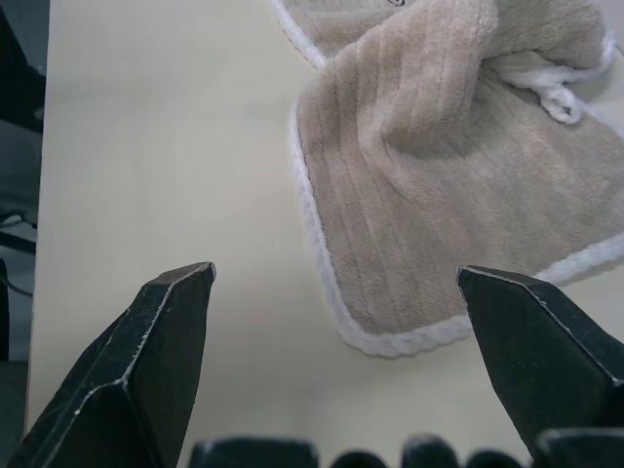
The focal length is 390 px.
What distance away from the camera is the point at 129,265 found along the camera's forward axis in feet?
0.616

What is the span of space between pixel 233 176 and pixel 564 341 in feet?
0.574

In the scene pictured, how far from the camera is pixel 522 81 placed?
239mm

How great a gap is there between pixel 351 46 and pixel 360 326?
15.1cm

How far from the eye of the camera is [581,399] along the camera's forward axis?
6.1 cm

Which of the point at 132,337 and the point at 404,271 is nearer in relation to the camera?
the point at 132,337

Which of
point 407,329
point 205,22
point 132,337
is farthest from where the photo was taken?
point 205,22

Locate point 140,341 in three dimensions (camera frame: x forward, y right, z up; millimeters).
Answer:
(62, -27, -17)

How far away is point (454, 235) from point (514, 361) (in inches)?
4.94

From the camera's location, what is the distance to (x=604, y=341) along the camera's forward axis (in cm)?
6.2

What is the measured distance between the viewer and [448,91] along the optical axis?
0.657ft

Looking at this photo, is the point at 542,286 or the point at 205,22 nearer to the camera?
the point at 542,286

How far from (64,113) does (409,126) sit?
0.653ft

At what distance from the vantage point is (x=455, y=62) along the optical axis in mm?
193

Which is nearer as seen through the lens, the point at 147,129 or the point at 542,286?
the point at 542,286

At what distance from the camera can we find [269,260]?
19.0 centimetres

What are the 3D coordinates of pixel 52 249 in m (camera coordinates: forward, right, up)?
(0.190, -0.127, -0.008)

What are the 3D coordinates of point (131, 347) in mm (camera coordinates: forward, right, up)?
(61, -28, -18)

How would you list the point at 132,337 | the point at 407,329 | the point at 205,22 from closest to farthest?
1. the point at 132,337
2. the point at 407,329
3. the point at 205,22

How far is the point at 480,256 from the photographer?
193 mm

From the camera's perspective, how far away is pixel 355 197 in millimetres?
204

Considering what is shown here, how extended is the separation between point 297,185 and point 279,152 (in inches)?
0.95

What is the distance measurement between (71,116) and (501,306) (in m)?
0.245
